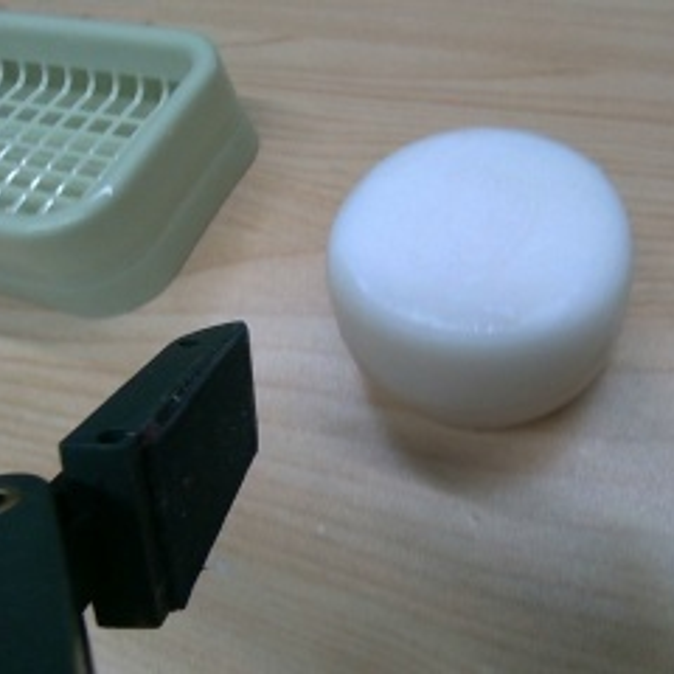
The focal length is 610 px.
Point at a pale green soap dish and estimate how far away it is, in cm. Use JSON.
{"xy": [43, 139], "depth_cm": 19.3}
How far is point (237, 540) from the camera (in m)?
0.131
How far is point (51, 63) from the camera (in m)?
0.201
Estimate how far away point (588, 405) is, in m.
0.140
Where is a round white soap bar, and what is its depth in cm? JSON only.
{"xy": [478, 248], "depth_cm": 12.1}
